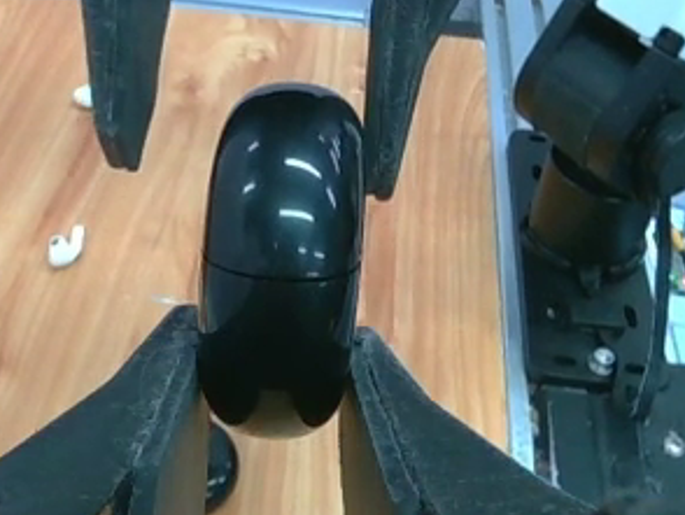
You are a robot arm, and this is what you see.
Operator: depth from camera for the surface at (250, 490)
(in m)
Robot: 0.406m.
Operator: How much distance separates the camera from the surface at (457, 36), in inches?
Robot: 28.9in.
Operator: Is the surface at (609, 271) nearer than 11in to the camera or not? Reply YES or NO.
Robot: NO.
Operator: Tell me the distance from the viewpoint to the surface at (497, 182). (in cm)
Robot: 57.1cm.
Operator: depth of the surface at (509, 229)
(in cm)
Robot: 53.9cm.
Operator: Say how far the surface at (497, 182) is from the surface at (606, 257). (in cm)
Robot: 10.1cm.
